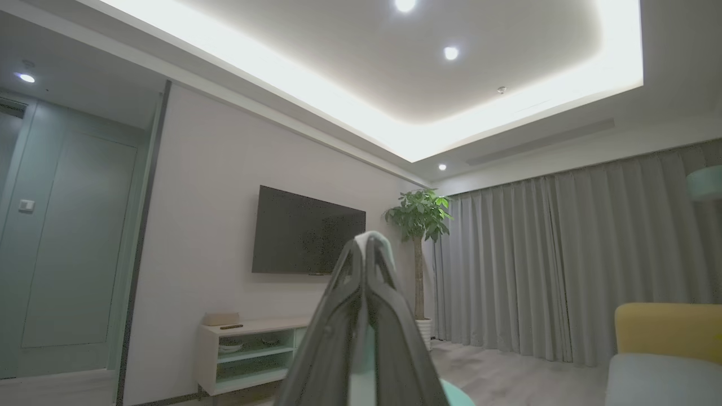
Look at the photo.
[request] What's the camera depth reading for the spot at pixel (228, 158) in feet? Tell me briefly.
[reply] 7.3 ft or so.
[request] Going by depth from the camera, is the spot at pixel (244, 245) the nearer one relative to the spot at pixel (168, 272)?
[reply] no
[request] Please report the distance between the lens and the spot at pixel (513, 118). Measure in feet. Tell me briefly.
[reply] That's 9.1 ft.
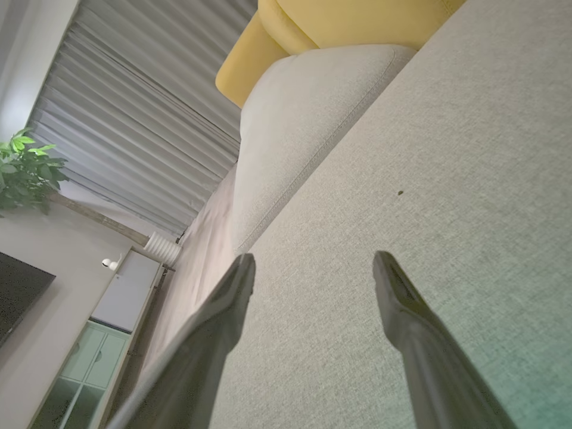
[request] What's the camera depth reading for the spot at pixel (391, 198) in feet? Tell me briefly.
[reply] 0.7 ft or so.
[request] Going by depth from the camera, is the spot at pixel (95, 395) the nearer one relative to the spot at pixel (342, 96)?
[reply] no
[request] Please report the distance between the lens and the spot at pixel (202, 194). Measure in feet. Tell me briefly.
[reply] That's 13.1 ft.
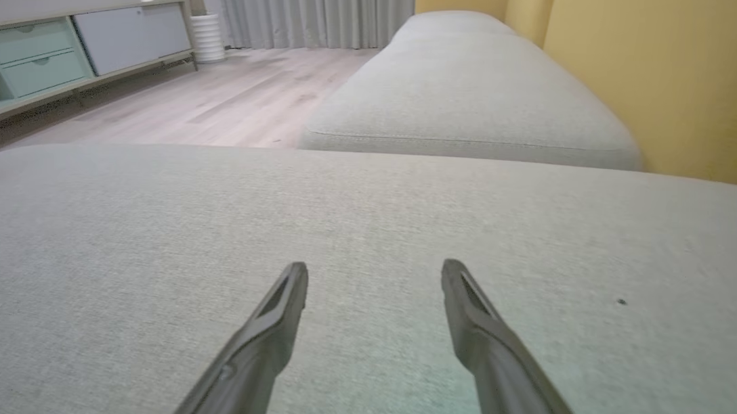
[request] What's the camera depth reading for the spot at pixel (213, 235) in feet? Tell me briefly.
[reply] 0.8 ft or so.
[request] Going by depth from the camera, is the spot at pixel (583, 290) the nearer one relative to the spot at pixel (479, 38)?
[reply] yes
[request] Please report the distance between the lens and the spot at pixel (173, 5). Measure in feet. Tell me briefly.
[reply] That's 8.3 ft.
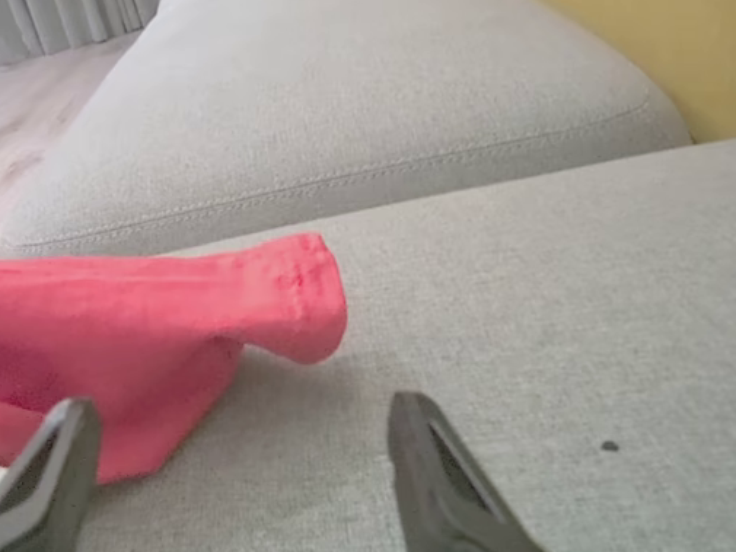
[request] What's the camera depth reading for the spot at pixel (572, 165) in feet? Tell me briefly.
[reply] 1.8 ft or so.
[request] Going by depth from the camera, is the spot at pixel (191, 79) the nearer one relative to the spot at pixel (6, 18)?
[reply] yes
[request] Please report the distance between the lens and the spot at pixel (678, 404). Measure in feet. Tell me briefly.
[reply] That's 0.7 ft.
